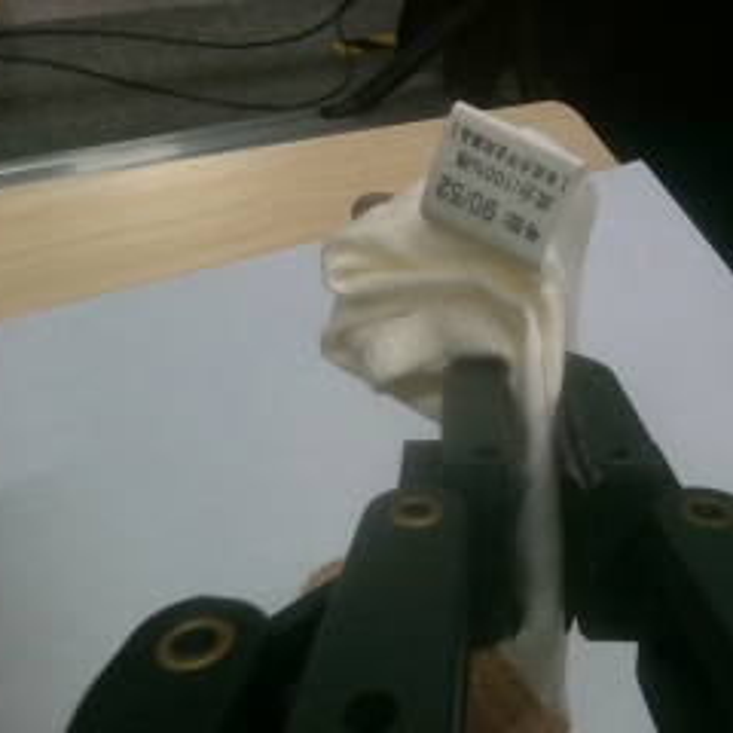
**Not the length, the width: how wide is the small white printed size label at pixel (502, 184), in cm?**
2.3 cm.

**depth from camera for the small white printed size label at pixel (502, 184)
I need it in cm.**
10.1 cm.

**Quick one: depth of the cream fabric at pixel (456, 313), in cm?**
10.9 cm.

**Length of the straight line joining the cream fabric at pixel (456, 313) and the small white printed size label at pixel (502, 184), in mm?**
22 mm.

